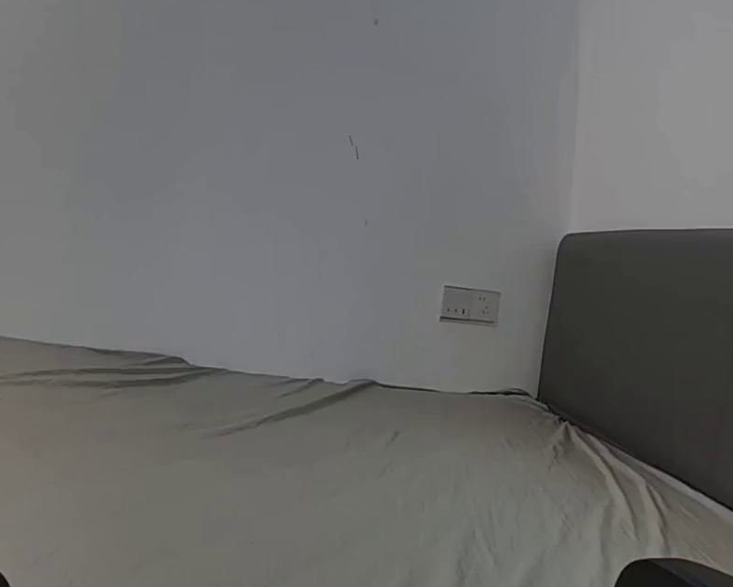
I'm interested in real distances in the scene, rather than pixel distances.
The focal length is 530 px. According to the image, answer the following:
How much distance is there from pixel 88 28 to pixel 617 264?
1.57 meters

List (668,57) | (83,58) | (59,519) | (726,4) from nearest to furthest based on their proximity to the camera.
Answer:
(59,519) < (726,4) < (668,57) < (83,58)

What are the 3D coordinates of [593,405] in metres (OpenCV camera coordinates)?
(0.574, 0.276, 1.237)

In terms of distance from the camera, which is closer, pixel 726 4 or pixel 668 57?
pixel 726 4

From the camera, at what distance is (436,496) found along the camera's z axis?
2.559ft

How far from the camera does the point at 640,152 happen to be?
1229 millimetres

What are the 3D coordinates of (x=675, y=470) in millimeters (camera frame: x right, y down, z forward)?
(621, 342, 901)

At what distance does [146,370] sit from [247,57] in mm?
893

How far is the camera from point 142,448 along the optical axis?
788mm

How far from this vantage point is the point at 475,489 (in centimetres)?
82.7

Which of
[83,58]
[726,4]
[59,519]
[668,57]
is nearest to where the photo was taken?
[59,519]

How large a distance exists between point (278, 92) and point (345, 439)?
3.111 feet

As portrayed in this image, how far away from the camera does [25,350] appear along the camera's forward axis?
120.0cm

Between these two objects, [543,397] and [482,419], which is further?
[543,397]

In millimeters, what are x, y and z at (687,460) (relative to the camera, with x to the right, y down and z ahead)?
(630, 315, 878)

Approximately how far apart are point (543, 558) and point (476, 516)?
0.438ft

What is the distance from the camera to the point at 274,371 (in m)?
1.44

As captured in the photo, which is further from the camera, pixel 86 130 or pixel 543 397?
pixel 543 397

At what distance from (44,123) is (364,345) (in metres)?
1.13

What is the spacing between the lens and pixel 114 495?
0.62 meters

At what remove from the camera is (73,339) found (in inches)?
52.31

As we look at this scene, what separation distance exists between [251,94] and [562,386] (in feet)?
3.86

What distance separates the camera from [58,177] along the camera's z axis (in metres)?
1.29
